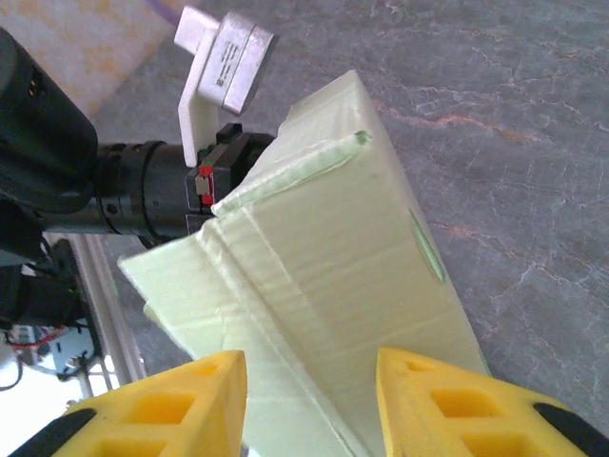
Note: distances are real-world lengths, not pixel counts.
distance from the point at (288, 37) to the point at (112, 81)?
approx 0.349 metres

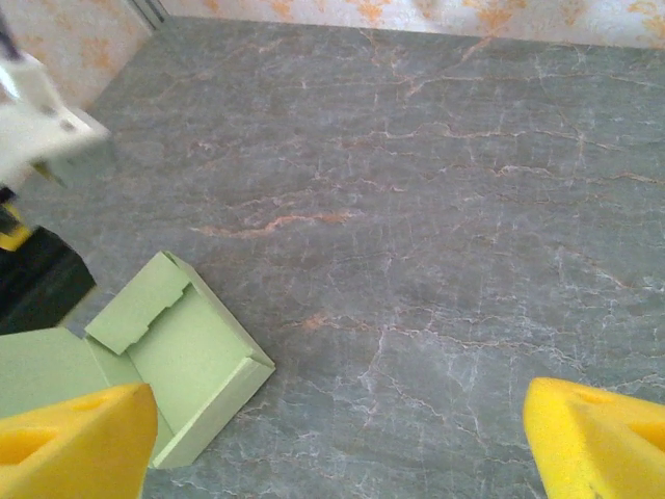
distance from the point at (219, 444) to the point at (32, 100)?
approx 0.266 metres

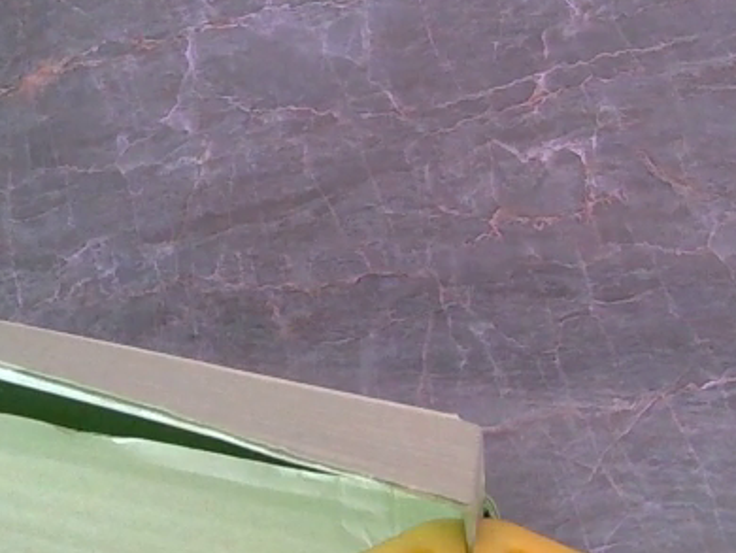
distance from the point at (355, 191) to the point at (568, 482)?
approx 0.119 metres

